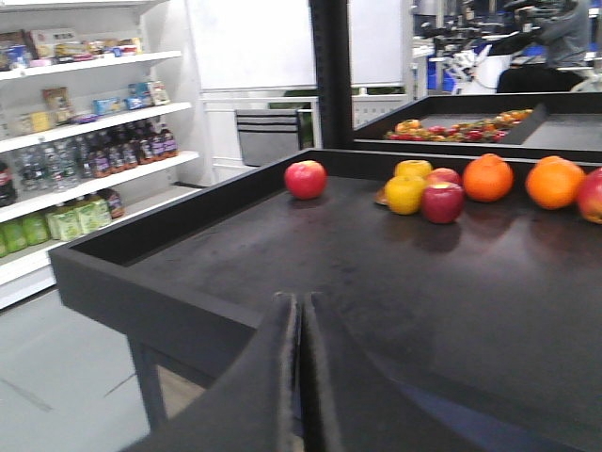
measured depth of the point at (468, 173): 93 cm
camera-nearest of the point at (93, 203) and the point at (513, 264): the point at (513, 264)
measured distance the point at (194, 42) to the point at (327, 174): 163 cm
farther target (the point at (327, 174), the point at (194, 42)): the point at (194, 42)
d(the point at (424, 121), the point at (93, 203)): 171 cm
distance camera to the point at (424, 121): 172 cm
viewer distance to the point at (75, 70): 243 cm
